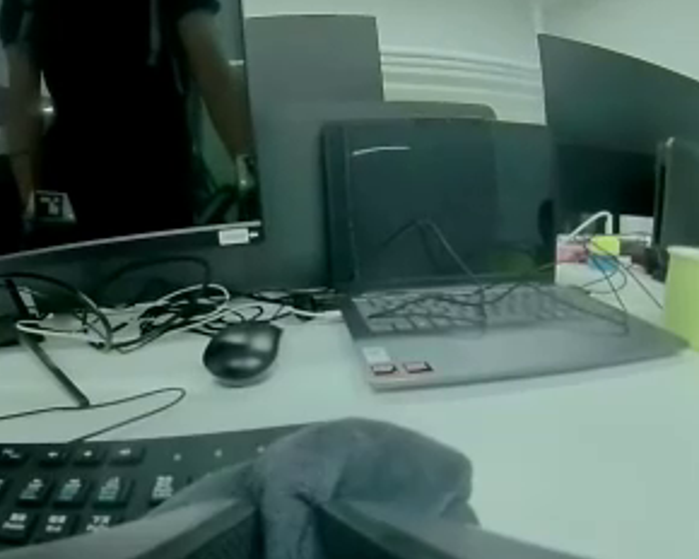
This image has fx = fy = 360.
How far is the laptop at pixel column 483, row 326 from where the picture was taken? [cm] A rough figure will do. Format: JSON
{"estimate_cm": 34}
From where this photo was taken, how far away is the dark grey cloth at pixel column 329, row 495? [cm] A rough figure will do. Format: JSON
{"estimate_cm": 10}
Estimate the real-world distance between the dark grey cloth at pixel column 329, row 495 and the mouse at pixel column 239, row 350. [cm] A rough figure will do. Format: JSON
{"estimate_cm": 18}
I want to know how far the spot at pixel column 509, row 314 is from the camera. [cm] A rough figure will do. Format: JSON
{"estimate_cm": 38}
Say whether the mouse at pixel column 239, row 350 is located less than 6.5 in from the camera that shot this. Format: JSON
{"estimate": false}
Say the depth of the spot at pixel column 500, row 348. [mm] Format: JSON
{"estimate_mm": 301}
